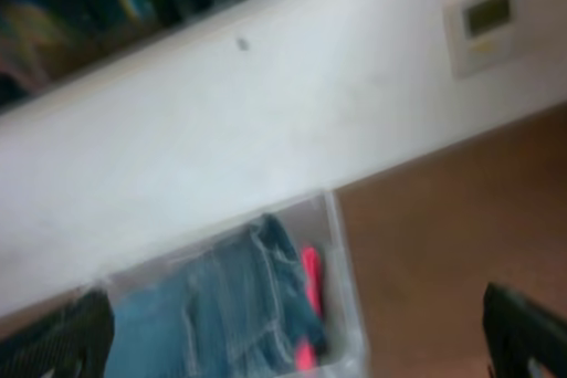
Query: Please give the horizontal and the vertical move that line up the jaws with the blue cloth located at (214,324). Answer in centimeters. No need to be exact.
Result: left 8, down 25
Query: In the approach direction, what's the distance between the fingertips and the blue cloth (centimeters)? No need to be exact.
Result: 23
